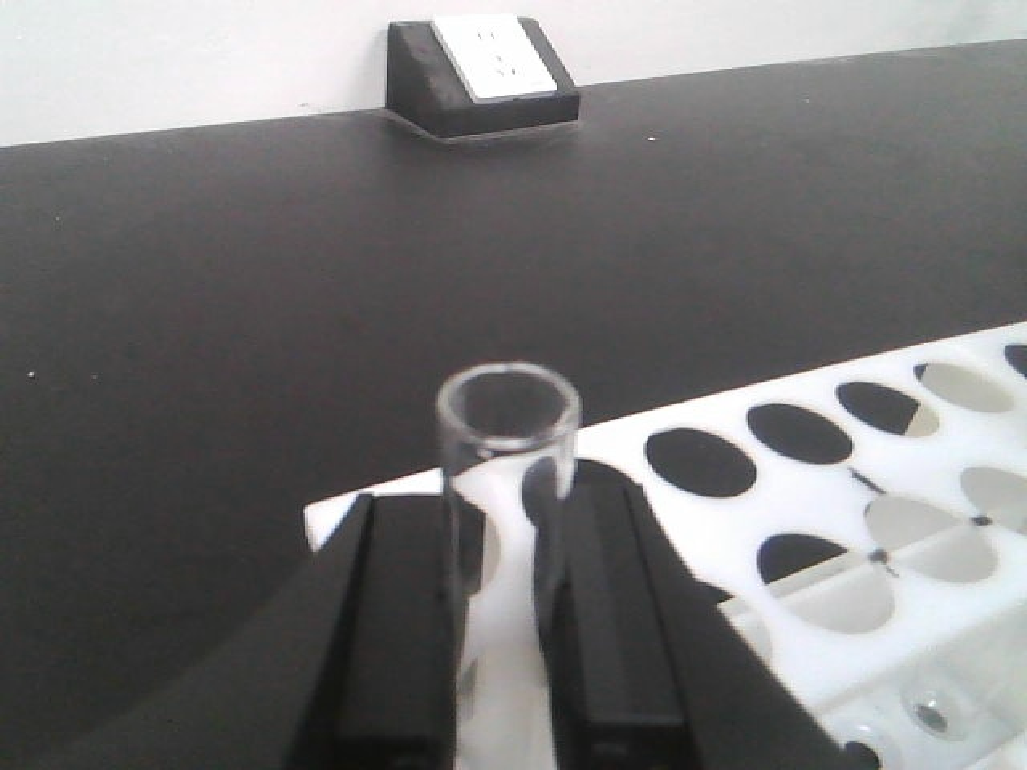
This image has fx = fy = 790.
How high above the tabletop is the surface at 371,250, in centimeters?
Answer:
around 0.0 cm
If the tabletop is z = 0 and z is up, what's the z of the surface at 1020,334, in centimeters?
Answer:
around 9.4 cm
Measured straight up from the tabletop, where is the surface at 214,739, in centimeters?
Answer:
around 13.6 cm
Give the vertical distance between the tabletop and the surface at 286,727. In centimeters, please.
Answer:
around 13.7 cm
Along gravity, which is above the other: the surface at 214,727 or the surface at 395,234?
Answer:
the surface at 214,727
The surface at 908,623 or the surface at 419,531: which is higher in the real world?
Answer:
the surface at 419,531
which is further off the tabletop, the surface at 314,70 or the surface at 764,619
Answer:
the surface at 764,619
